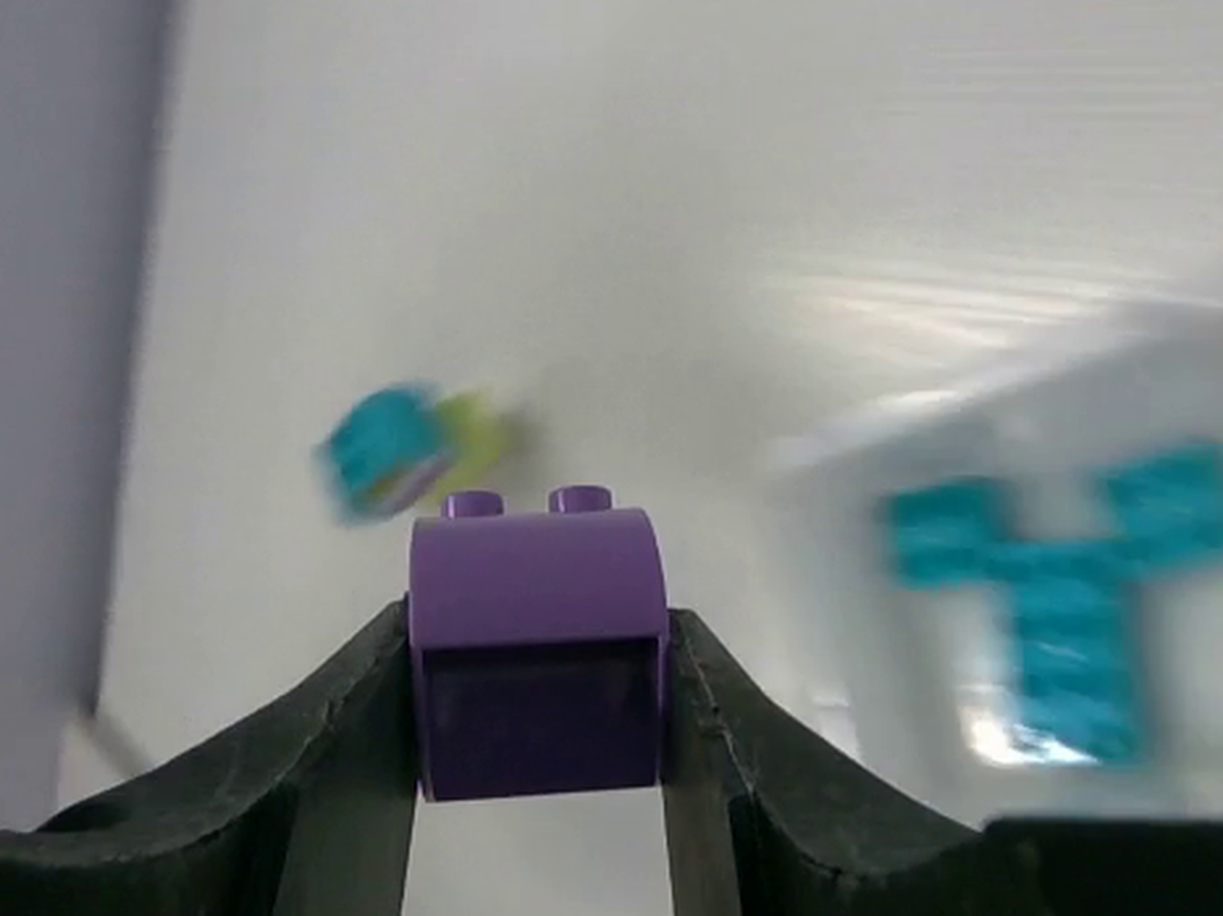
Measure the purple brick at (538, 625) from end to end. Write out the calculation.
Real span ≈ 3.7 cm
Endpoints: (538, 515), (538, 793)
Span in pixels = 793 − 515 = 278 px
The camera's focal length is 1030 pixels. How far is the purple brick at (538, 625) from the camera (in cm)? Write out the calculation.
Distance from the camera = focal length × real span ÷ span in pixels = 1030 × 3.7 ÷ 278 = 13.7 cm
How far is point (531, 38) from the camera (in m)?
0.47
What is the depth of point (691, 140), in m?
0.40
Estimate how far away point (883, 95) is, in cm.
34.5
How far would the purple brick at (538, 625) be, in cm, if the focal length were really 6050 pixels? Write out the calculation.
Distance from the camera = focal length × real span ÷ span in pixels = 6050 × 3.7 ÷ 278 = 80.5 cm
